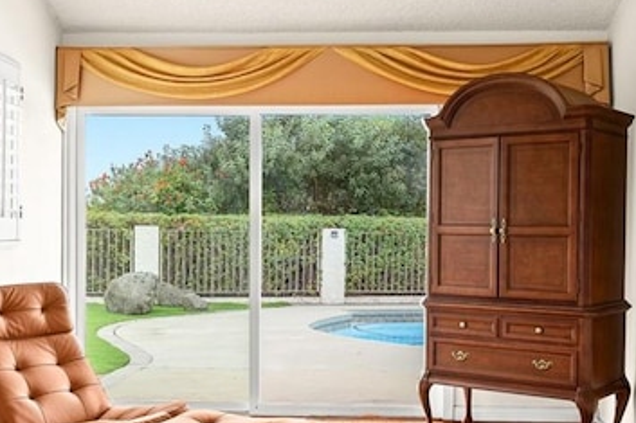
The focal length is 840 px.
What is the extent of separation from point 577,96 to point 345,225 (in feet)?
5.44

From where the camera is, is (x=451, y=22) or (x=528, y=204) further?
(x=451, y=22)

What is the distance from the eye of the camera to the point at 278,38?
5321 mm

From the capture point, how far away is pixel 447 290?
4646 millimetres

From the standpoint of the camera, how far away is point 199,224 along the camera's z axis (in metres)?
5.42

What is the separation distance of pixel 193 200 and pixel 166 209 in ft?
0.60

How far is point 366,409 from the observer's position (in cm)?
537

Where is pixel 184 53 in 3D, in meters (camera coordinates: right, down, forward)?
(-0.83, -0.98, 5.32)

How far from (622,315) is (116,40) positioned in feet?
11.3

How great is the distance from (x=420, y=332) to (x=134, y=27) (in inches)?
104

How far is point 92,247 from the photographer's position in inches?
213

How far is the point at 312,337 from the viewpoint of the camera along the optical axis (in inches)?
214

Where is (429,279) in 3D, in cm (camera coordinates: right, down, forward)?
(63, 39, 474)

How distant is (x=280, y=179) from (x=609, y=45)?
219 centimetres

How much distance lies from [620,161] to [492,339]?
46.7 inches

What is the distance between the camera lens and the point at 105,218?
5.44m

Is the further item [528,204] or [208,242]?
[208,242]

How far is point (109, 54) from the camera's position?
5.27 meters

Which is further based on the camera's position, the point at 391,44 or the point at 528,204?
the point at 391,44

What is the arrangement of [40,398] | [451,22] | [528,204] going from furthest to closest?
[451,22], [528,204], [40,398]

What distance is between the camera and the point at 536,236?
438 centimetres

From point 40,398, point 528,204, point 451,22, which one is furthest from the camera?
point 451,22

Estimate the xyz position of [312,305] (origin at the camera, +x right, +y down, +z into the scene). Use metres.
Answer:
(-0.04, 0.61, 5.41)
